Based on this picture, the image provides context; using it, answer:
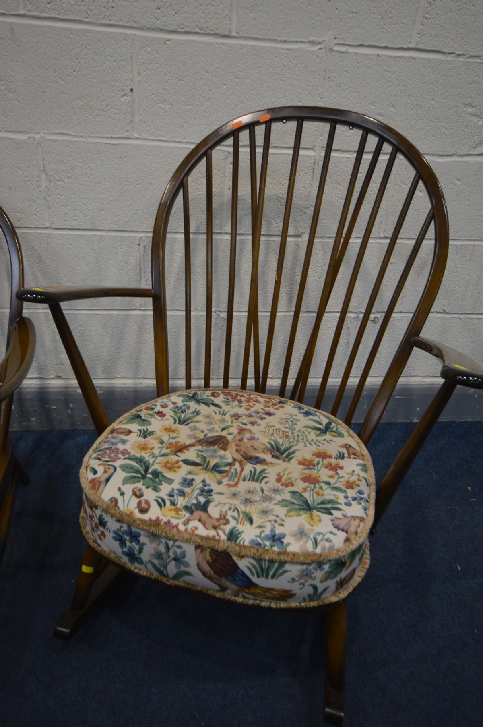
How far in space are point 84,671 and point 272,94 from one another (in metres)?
1.27

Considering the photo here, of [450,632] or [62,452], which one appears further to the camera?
[62,452]

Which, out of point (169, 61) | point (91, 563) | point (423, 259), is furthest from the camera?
point (423, 259)

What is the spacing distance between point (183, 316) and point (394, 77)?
2.58ft

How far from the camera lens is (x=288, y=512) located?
2.05 feet

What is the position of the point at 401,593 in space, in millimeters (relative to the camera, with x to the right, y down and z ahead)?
(354, 511, 990)

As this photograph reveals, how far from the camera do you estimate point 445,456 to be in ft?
4.57

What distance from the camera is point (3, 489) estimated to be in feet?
2.61

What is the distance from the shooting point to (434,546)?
1.10 metres

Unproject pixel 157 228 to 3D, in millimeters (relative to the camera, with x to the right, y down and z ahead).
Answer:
(-164, -265, 876)

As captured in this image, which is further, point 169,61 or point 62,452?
point 62,452

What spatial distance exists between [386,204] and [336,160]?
0.59 feet

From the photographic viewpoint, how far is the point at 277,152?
1089 mm

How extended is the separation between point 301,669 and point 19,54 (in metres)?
1.39

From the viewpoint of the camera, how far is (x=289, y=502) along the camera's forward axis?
641 mm

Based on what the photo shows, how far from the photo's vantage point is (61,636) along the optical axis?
2.78ft

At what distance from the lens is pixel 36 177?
1.08 metres

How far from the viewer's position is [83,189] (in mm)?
1100

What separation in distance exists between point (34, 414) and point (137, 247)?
0.63m

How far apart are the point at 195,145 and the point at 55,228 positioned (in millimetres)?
410

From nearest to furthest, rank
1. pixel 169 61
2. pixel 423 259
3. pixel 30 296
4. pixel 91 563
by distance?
1. pixel 30 296
2. pixel 91 563
3. pixel 169 61
4. pixel 423 259

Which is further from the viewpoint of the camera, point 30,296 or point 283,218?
point 283,218

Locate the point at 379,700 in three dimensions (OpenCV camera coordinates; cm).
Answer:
(25, 61, 81)
